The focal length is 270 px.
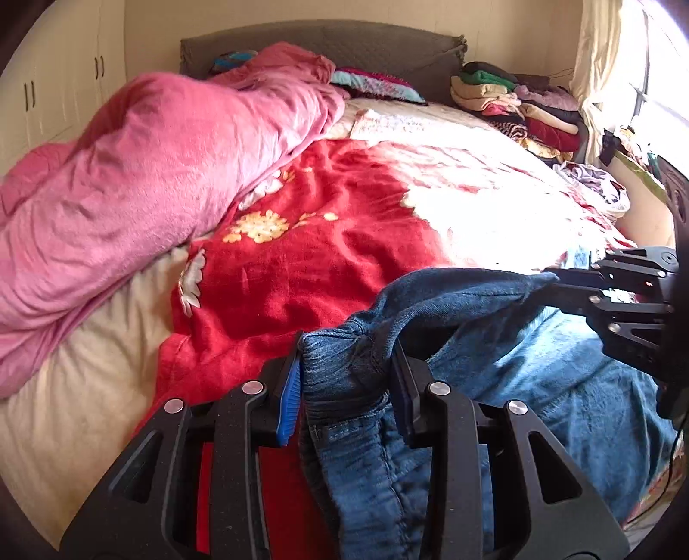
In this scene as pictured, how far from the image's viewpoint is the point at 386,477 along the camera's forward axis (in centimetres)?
10.8

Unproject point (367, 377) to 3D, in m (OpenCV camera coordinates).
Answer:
(0.010, 0.041, 0.103)

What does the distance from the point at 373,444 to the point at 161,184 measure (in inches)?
10.61

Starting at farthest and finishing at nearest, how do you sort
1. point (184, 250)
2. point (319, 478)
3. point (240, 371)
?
point (184, 250) → point (240, 371) → point (319, 478)

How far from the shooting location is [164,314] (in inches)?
8.32

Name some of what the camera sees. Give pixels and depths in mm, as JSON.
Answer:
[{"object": "red flowered blanket", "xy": [302, 267], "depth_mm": 216}, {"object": "bunched pink duvet", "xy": [151, 181], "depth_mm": 187}, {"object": "grey headboard", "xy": [345, 48], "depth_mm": 1299}]

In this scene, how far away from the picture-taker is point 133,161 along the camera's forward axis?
16.6 cm

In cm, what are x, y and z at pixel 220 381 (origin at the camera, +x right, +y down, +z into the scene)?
(-8.3, 7.2, 15.5)

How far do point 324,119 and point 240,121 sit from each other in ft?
1.45

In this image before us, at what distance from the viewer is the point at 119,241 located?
18.0cm

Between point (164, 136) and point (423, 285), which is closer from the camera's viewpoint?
point (423, 285)

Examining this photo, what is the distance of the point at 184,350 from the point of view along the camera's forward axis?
0.17m

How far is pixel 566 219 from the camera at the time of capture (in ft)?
1.22

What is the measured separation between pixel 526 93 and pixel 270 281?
195.8 cm

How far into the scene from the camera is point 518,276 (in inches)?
5.11

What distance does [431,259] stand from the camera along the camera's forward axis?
0.24 meters

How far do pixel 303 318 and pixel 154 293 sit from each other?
172 mm

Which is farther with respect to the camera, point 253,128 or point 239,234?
point 253,128
